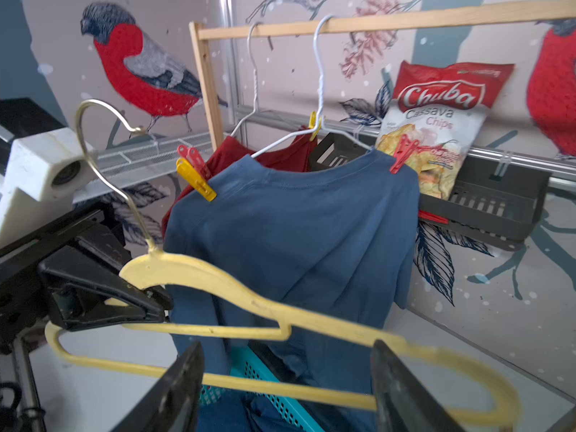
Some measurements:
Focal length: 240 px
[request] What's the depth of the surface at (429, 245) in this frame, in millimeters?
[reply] Approx. 632 mm
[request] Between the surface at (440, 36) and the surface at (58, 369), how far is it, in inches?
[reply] Approx. 40.6 in
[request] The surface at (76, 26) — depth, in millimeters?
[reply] Approx. 498 mm
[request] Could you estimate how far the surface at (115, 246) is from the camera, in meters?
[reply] Approx. 0.183 m
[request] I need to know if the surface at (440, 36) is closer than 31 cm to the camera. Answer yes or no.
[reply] No
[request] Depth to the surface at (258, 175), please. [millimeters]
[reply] Approx. 301 mm
